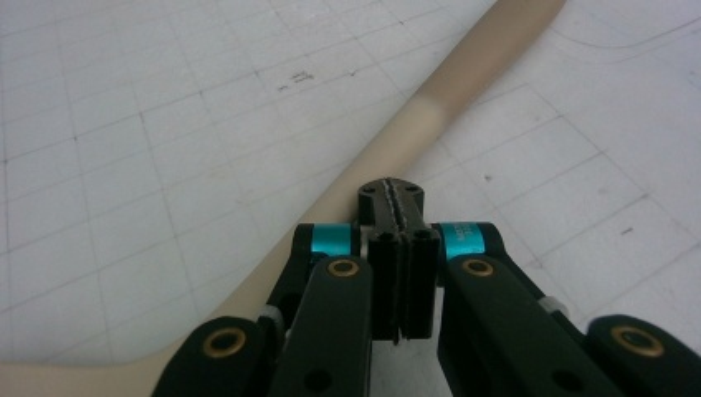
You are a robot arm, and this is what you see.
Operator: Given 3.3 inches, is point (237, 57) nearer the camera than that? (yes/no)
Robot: no
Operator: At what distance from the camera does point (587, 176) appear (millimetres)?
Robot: 119
